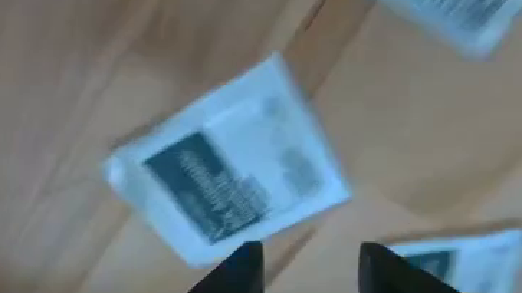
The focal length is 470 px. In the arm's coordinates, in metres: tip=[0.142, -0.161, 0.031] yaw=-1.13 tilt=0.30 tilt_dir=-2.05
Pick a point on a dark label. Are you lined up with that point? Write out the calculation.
Dark label: at (219, 198)
Going straight down, the gripper lands at: (288, 188)
Error right in the picture ≈ -0.021 m
Error up in the picture ≈ -0.001 m
Picture right, in the arm's axes = (cos(yaw), sin(yaw)) = (cos(-1.13), sin(-1.13)) = (0.427, -0.904)
Picture up, in the arm's axes = (-sin(yaw), cos(yaw)) = (0.904, 0.427)
Move = error right · picture right + error up · picture up = -0.021 · (0.427, -0.904) + (-0.001) · (0.904, 0.427) = (-0.010, 0.019) m
New position = tip + move = (0.142, -0.161) + (-0.010, 0.019) = (0.132, -0.142) m
Length of the move = √((-0.010)² + 0.019²) = 0.021 m
Lined up (within 0.02 m)? 0.021 ≥ 0.02, so no
